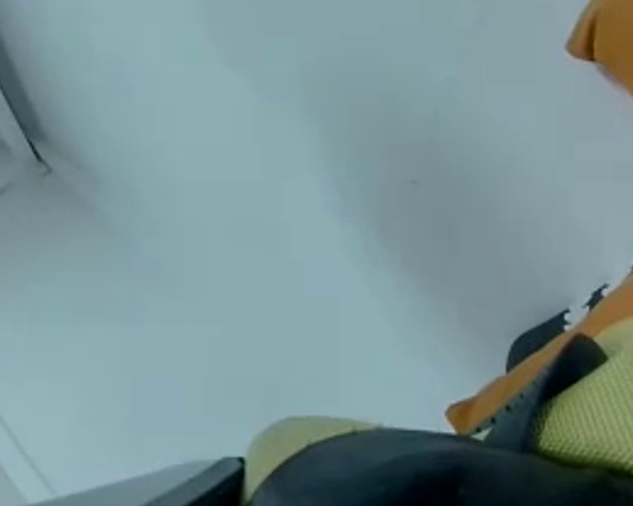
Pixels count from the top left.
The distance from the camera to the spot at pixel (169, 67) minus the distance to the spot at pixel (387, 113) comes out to 17.0 centimetres.
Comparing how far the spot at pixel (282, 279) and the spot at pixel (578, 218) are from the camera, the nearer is the spot at pixel (578, 218).
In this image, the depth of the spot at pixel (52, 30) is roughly 74.9 centimetres.
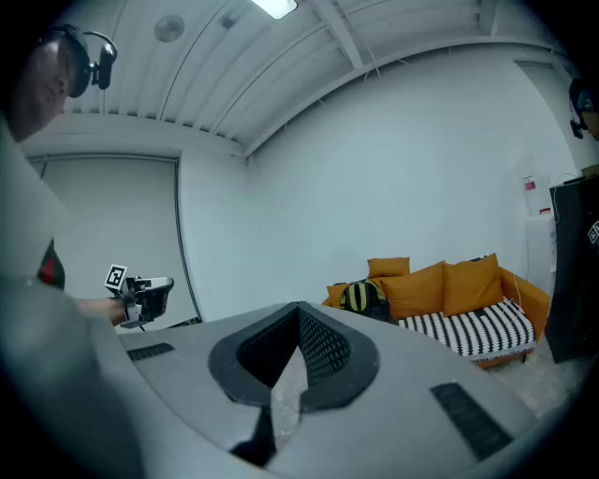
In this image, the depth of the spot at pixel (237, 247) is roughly 148.9 centimetres.
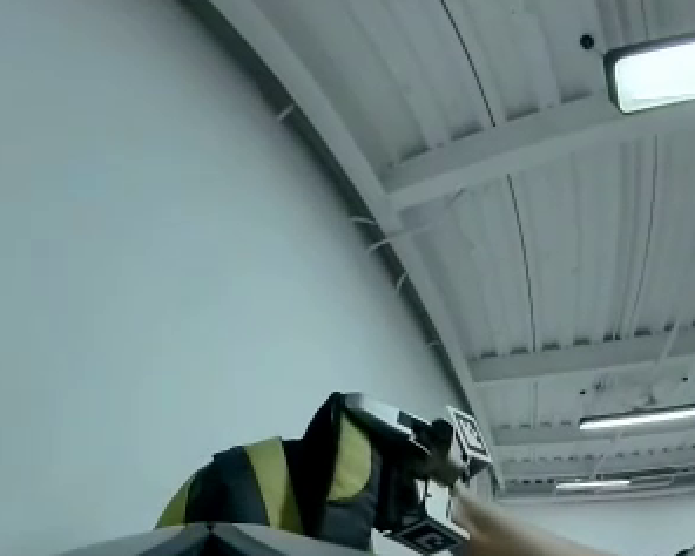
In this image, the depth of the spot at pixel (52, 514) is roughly 28.2 centimetres.
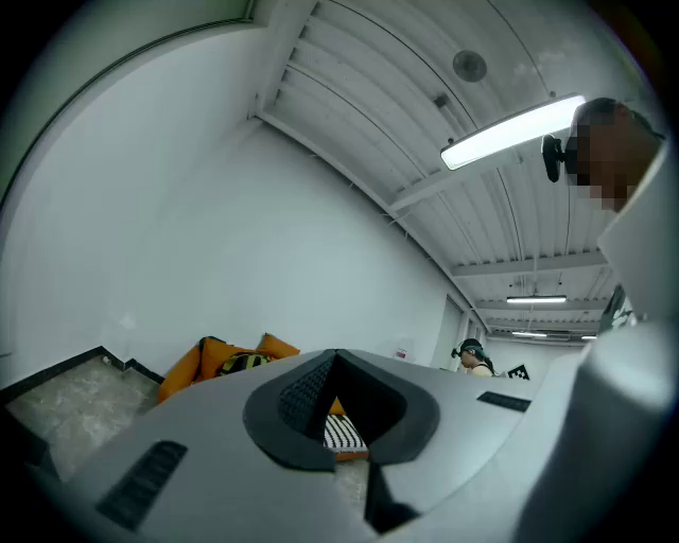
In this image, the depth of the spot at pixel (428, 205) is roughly 162.6 centimetres.
